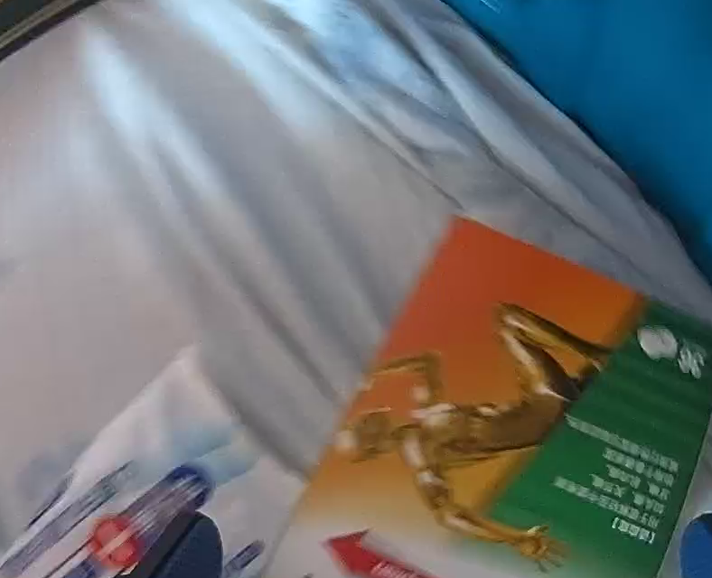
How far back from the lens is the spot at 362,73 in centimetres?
approximately 19.5 cm
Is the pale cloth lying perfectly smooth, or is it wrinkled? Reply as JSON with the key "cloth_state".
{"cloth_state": "wrinkled"}
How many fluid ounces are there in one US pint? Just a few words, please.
16 US fluid ounces
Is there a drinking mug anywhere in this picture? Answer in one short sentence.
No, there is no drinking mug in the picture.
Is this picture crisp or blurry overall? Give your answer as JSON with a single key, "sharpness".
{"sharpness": "blurry"}
